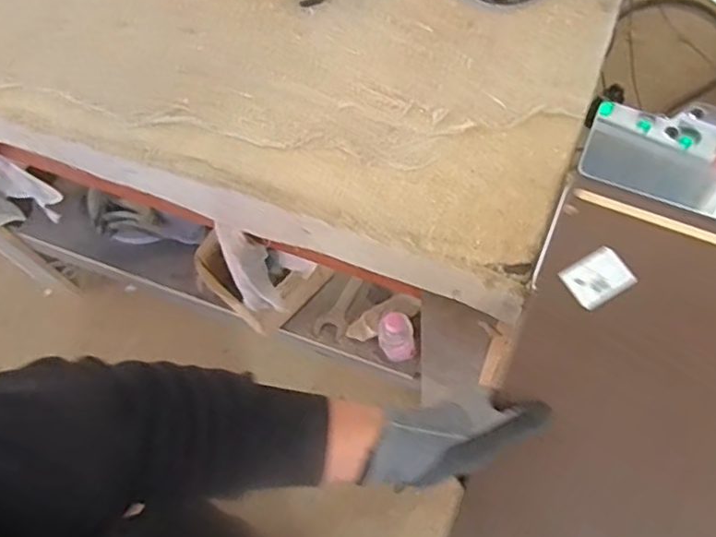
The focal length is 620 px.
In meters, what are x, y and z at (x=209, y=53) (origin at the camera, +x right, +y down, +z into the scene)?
(-0.174, -0.257, 0.767)

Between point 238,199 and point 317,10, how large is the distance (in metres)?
0.268

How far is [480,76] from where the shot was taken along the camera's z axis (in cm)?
71.3

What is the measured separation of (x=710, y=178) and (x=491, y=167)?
0.581 m

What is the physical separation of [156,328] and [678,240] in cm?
141.1

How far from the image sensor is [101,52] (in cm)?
76.6

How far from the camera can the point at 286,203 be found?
68.6cm

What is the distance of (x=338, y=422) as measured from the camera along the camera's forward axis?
477 millimetres

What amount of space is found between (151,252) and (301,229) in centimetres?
77.7

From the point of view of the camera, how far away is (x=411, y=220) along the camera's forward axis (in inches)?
25.68

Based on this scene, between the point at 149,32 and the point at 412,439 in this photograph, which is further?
the point at 149,32

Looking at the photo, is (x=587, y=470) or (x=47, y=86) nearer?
(x=587, y=470)

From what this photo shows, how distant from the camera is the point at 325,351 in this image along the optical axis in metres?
1.302

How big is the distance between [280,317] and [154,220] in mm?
351

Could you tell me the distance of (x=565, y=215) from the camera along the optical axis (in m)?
0.631

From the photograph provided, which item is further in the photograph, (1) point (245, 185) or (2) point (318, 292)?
(2) point (318, 292)

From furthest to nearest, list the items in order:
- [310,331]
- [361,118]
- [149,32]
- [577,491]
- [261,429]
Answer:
[310,331] > [149,32] > [361,118] > [577,491] > [261,429]

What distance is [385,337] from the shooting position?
1.142 m

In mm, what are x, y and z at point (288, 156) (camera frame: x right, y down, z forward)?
(-74, -124, 699)

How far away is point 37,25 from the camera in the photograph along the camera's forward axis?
794 mm

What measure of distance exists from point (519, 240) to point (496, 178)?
0.249 ft

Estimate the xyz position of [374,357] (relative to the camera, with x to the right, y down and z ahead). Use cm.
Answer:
(3.7, 18.0, 124.8)

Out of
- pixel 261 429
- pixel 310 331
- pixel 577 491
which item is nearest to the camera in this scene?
pixel 261 429
